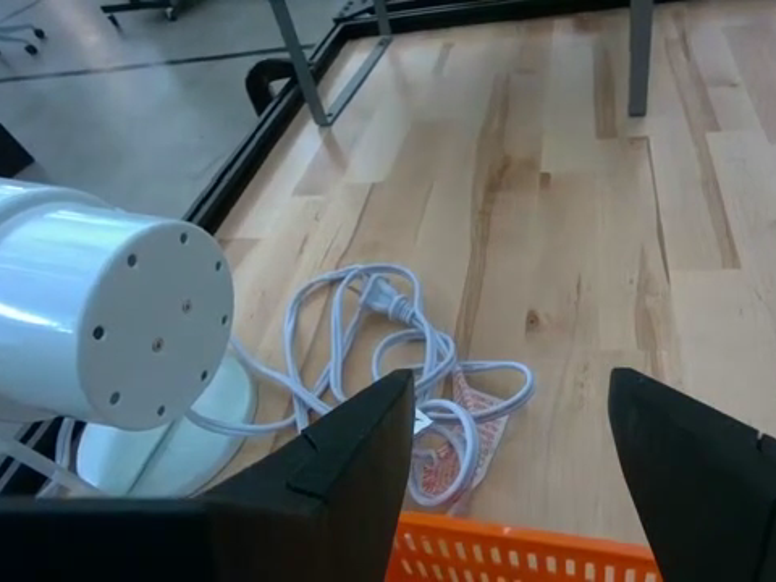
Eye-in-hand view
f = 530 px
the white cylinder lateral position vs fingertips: Left: 14.5 cm.
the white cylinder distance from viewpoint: 18.6 cm.
